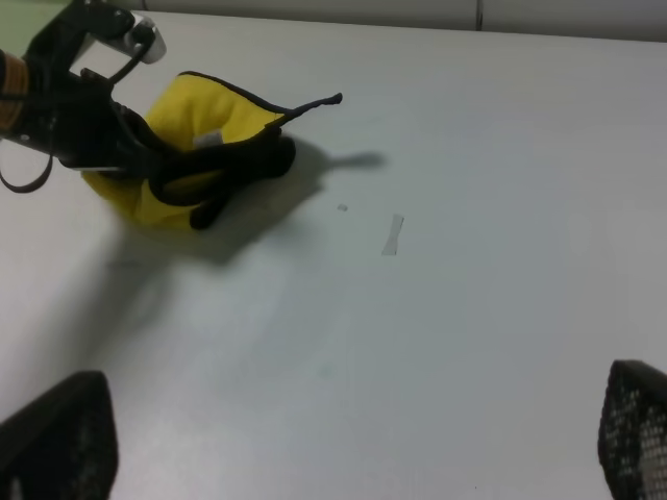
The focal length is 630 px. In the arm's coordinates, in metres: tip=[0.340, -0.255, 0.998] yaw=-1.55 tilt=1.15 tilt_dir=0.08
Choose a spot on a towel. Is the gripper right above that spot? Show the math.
Towel: pixel (192, 125)
Spot straight below the gripper: below the picture
Offset right in the picture ≈ -0.125 m
Offset up in the picture ≈ 0.348 m
Picture right, in the arm's axes = (cos(yaw), sin(yaw)) = (cos(-1.55), sin(-1.55)) = (0.021, -1.000)
Picture up, in the arm's axes = (-sin(yaw), cos(yaw)) = (1.000, 0.021)
Move = offset right × picture right + offset up × picture up = -0.125 × (0.021, -1.000) + 0.348 × (1.000, 0.021) = (0.345, 0.132) m
New position = tip + move = (0.340, -0.255) + (0.345, 0.132) = (0.685, -0.123) m
Distance to move = √(0.345² + 0.132²) = 0.369 m
Lined up (within 0.02 m)? 0.369 ≥ 0.02, so no
